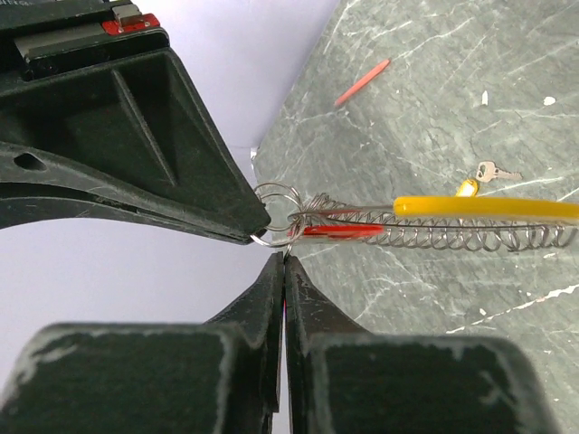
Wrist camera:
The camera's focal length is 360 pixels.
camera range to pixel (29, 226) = 67.9 cm.
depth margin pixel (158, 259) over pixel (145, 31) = 63.2 cm.
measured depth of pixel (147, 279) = 73.2 cm.
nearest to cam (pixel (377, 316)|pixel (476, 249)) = Pixel (476, 249).
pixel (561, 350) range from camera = 35.3 cm.
